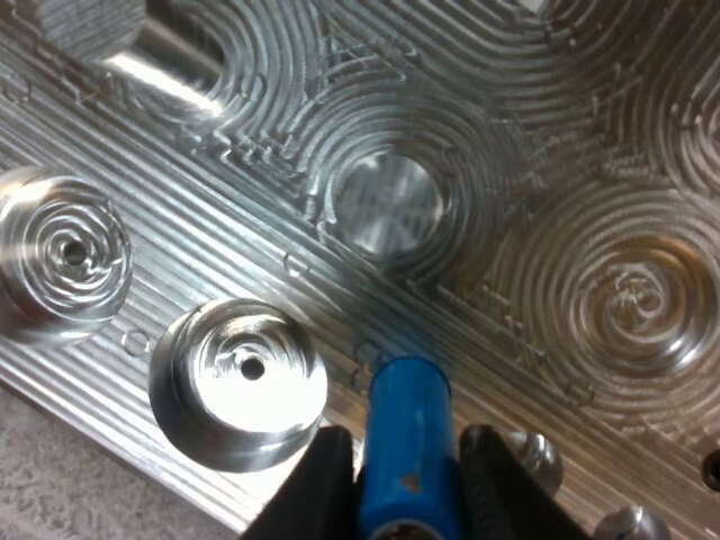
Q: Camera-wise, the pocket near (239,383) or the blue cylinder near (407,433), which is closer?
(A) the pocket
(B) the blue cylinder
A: B
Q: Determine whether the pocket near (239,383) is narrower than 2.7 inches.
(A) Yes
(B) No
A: A
